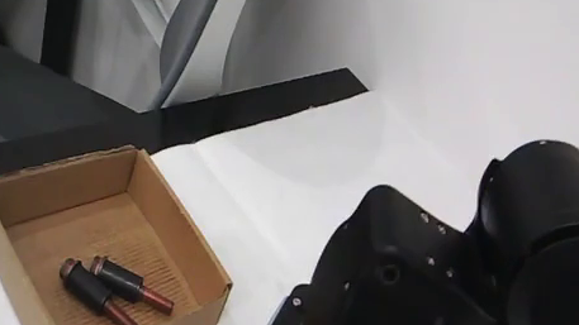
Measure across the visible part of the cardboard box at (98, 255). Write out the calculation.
Real size ≈ 13.7 cm
Endpoints: (10, 300), (187, 212)
Apparent size = √((187 - 10)² + (300 - 212)²) = 198 px
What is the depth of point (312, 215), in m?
0.596
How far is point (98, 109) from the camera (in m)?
0.980
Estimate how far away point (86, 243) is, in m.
0.483
